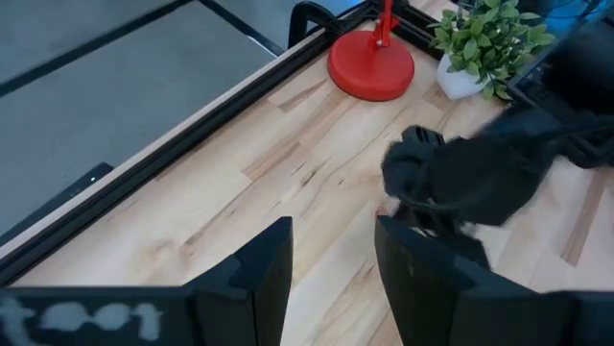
[request] For the next grasp on the small potted plant at pixel (486, 38), shift left or shift right? Reply in plain English.
[reply] Right, I think.
[request] left/right + up/down from the gripper axis to the black frame rail at pixel (56, 234)
Reply in plain English.
[reply] 29.4 centimeters left and 12.4 centimeters down should do it.
[request] I need the approach-axis distance from the fingertips to the small potted plant at pixel (486, 38). Reply in plain English.
[reply] It's 36.0 centimeters.
[request] Determine if the end effector, advanced 8 centimeters along its pointing direction, would still be short of the black frame rail at pixel (56, 234). Write 1 for yes and 0 for no.
[reply] 1
